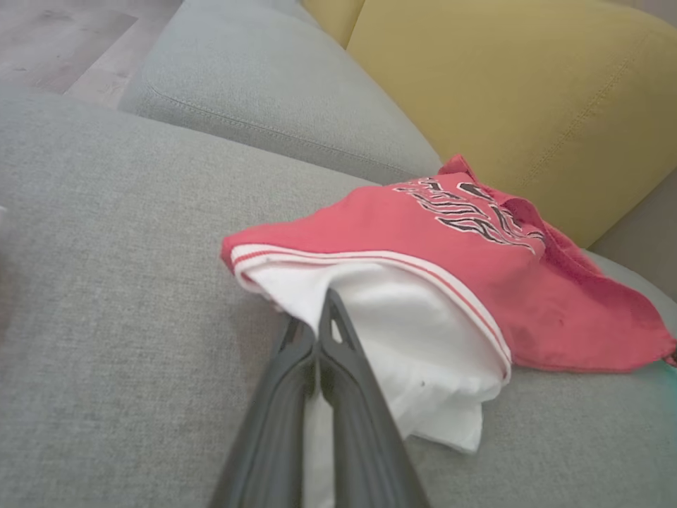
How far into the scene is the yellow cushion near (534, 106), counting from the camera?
0.59 m

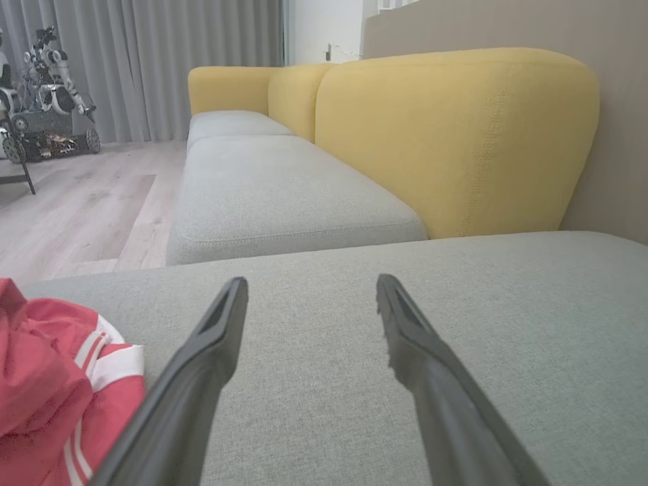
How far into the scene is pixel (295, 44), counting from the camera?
2.91 m

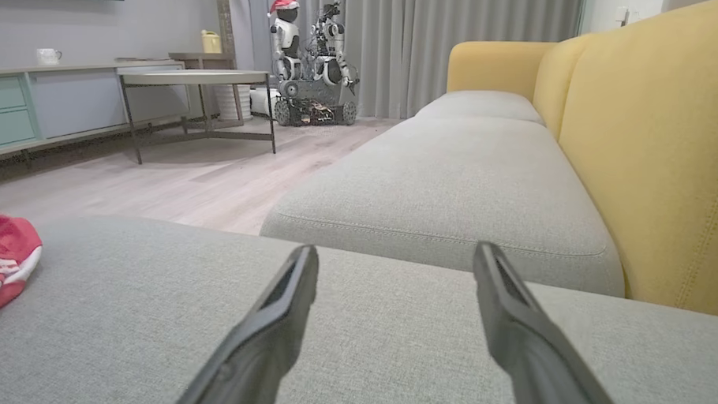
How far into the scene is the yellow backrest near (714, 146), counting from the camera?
0.38 m

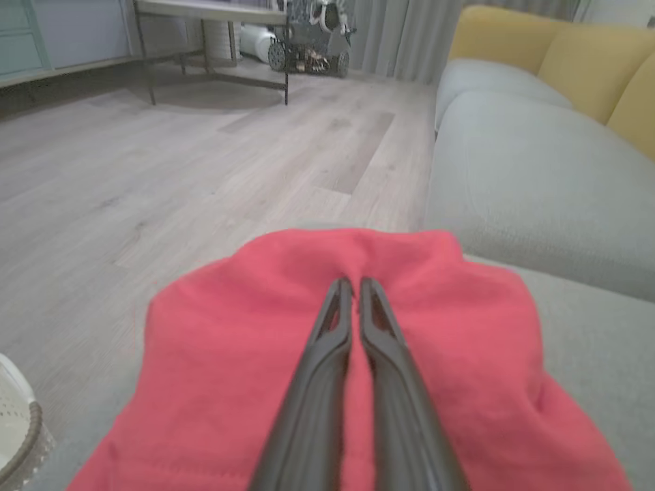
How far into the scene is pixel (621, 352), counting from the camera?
0.24 m

